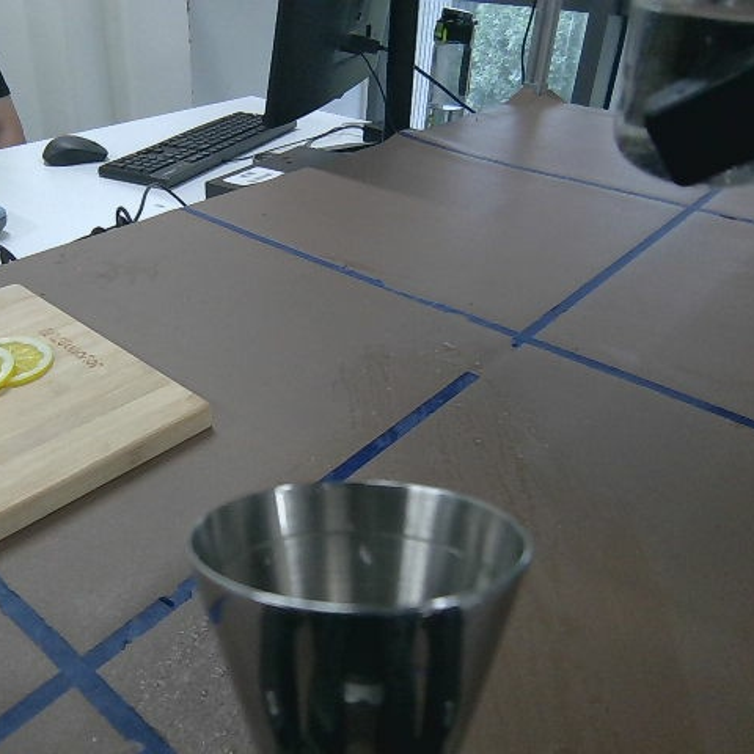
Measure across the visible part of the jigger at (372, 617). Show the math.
Real span ≈ 4.0 cm
Edges: (209, 617), (506, 617)
Span in the image = 506 - 209 = 297 px
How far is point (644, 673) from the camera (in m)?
0.308
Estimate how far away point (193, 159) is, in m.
1.221
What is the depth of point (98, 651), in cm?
31.5
